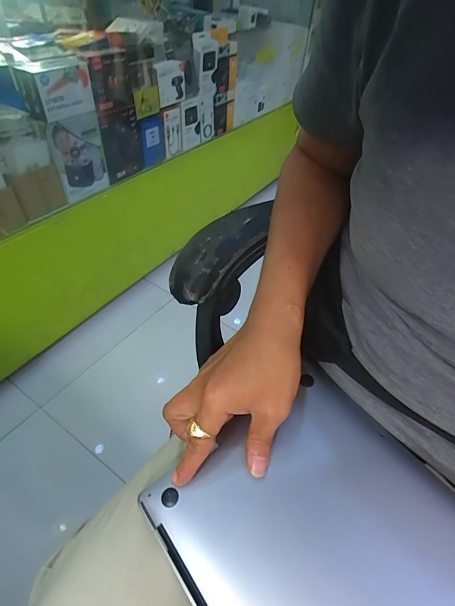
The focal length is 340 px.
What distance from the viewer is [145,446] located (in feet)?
3.306

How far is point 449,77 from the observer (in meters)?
0.186

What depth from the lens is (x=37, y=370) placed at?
1036mm

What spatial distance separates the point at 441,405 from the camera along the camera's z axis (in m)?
0.276

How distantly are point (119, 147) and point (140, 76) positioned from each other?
208 mm

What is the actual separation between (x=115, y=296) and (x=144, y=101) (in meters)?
0.647

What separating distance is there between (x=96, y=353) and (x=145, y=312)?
23.5 centimetres

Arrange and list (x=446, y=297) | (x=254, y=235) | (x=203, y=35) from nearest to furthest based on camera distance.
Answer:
(x=446, y=297) < (x=254, y=235) < (x=203, y=35)

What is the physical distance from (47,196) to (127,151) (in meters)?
0.283

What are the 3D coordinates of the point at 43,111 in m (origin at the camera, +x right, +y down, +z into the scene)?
(-0.415, -0.432, 0.762)

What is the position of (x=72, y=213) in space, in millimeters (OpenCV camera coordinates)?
(-437, -253, 953)

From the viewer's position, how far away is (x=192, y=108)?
120.5 cm

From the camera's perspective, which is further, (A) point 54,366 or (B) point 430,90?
(A) point 54,366

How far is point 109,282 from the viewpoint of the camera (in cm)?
120.5

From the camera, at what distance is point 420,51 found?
188 millimetres

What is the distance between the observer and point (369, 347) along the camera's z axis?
31.5 centimetres

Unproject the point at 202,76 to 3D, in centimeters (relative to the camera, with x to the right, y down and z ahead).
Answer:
(-8.8, -79.3, 118.3)

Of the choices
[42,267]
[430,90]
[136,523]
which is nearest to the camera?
[430,90]

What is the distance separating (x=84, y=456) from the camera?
94.3 cm

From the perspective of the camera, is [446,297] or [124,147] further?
[124,147]

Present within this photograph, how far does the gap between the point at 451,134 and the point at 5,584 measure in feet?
3.534

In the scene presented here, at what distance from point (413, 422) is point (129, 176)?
40.43 inches

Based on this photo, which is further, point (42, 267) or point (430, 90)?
point (42, 267)
